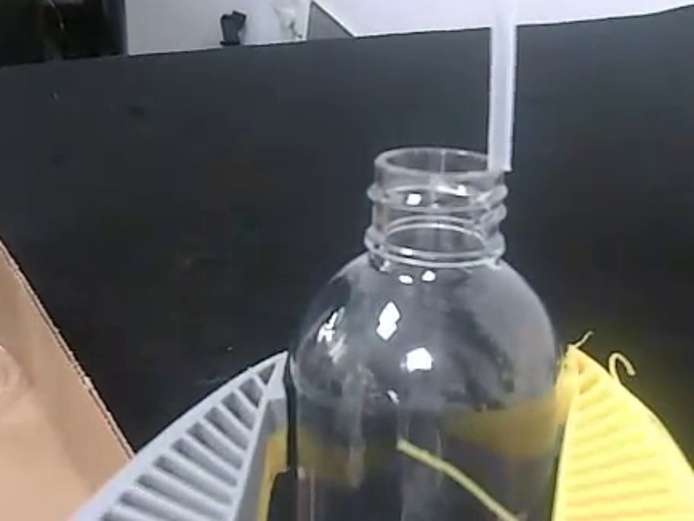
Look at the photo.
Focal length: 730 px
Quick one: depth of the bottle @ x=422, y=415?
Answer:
Its depth is about 10.1 centimetres.
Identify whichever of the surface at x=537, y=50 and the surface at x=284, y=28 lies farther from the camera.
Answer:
The surface at x=284, y=28 is further away.
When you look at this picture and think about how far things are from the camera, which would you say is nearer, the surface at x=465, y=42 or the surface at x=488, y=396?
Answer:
The surface at x=488, y=396 is closer.
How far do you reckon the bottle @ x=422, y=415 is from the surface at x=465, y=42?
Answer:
Roughly 60.5 centimetres.
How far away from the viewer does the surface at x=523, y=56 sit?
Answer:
It's about 64.5 centimetres away.
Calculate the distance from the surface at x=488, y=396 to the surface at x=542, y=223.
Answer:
34.4 centimetres or so.
